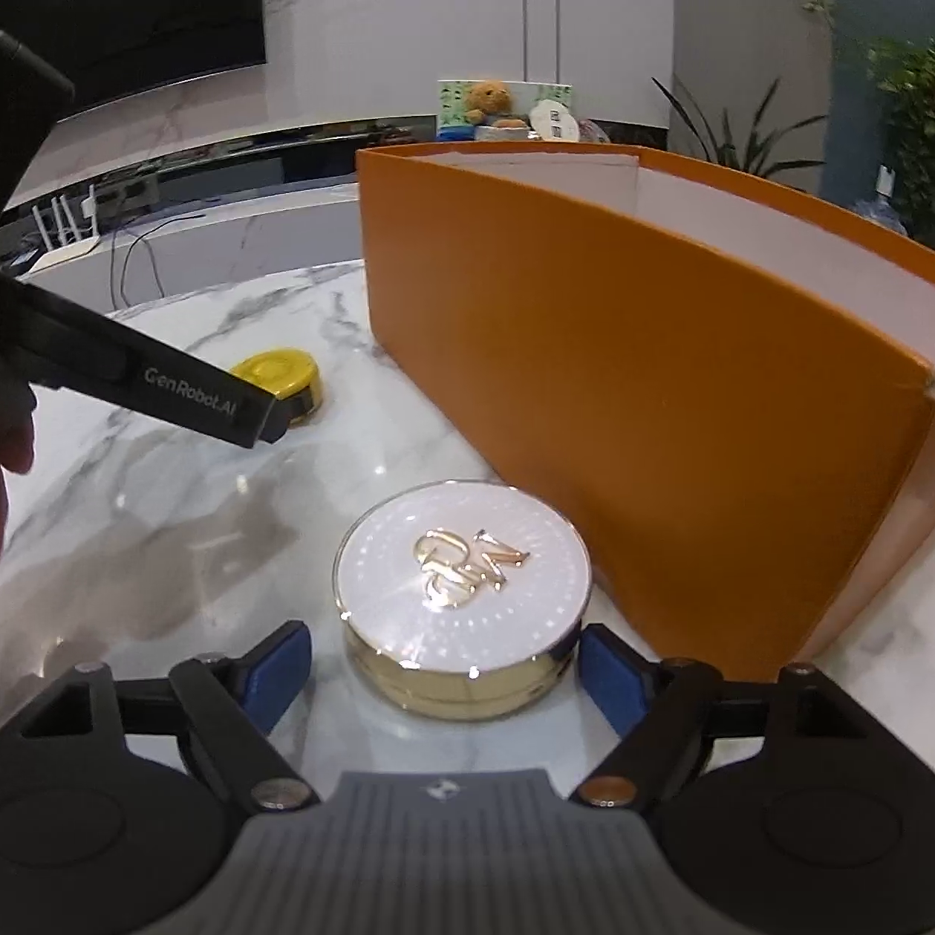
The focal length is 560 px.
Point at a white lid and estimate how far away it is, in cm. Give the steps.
Pixel: (391, 601)
Endpoints: (340, 607), (585, 546)
Apparent size = sqrt((585 - 340)**2 + (607 - 546)**2) = 252 px
True size ~ 6.3 cm
Distance = focal length * true size / apparent size = 560 * 6.3 / 252 = 14.0 cm
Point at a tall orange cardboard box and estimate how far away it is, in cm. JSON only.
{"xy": [750, 387], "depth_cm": 9.8}
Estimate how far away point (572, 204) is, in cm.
12.5
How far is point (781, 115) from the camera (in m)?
1.308
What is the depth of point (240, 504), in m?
0.203
